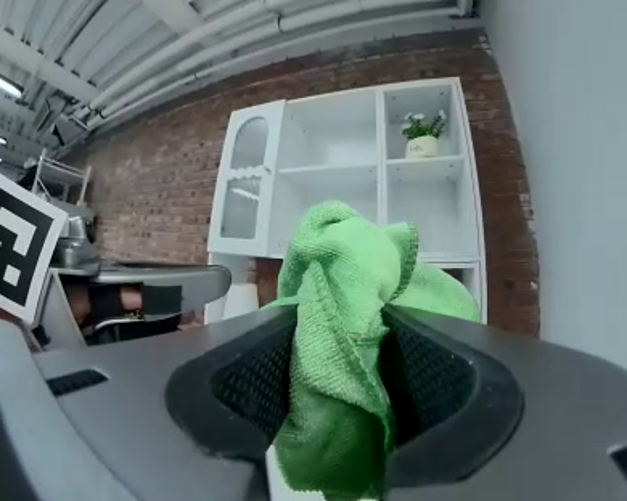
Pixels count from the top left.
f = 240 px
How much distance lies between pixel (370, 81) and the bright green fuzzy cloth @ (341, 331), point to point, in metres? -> My estimate is 1.391 m.
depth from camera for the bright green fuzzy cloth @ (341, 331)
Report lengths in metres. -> Depth: 0.097 m.
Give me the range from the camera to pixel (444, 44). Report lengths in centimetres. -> Roughly 91.0 cm.
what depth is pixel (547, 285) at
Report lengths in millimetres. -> Approximately 703 mm.
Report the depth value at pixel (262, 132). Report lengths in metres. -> Close to 0.944 m.
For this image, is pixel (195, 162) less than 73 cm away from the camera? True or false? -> false
